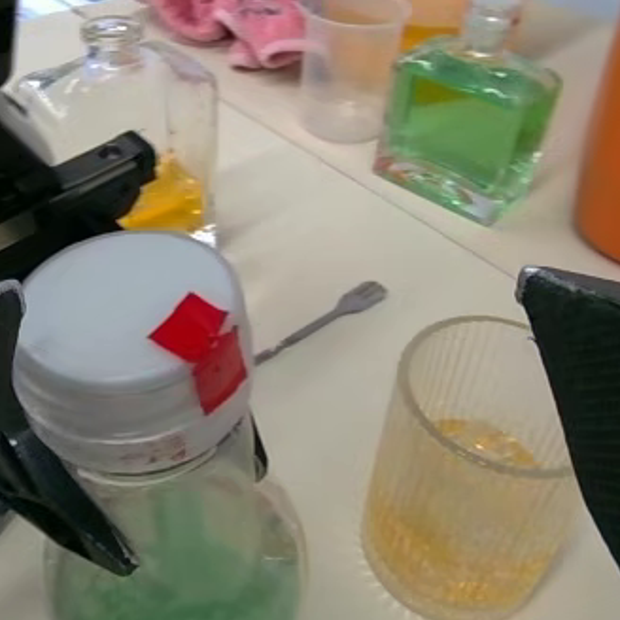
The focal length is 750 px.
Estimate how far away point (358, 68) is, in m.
0.50
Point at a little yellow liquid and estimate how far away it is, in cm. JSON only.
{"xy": [172, 203], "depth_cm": 38.6}
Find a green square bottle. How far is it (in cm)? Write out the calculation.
Location: (471, 106)
Opposite edges: (395, 77), (546, 124)
Apparent size = √((546 − 395)² + (124 − 77)²) = 158 px
Actual size ≈ 9.4 cm
Distance = focal length × actual size ÷ apparent size = 750 × 9.4 ÷ 158 = 44.6 cm
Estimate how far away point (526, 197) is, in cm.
48.3
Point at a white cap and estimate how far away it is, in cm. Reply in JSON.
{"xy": [110, 399], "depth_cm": 10.8}
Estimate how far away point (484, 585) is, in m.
0.24
